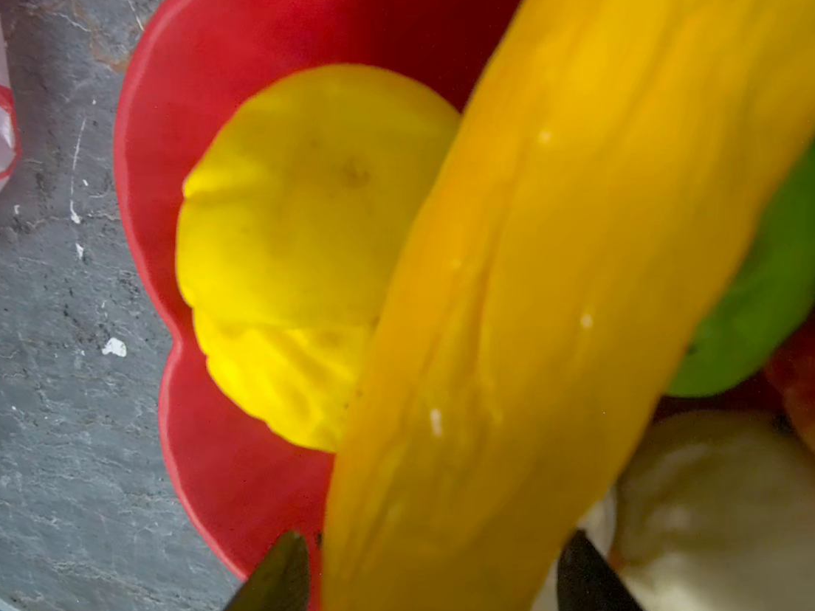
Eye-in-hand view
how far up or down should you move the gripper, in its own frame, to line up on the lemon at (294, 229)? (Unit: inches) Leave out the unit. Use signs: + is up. 2.3
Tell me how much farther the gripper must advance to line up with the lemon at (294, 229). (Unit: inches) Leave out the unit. 0.4
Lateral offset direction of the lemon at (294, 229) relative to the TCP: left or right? left
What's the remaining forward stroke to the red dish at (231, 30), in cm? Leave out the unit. 5.0
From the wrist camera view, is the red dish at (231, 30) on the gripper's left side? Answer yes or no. Yes.
